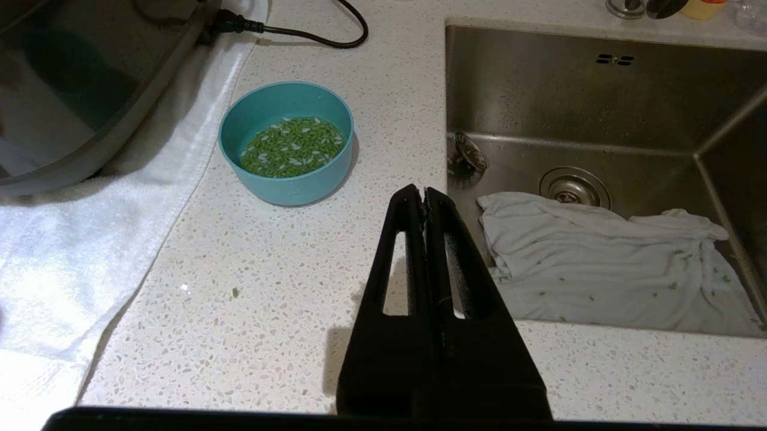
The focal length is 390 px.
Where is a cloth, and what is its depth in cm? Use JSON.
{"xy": [610, 257], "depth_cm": 56.5}
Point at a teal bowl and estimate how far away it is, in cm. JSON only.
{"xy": [286, 142], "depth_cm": 36.5}
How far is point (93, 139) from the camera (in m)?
0.283
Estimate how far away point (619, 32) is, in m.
0.494
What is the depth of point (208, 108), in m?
0.410
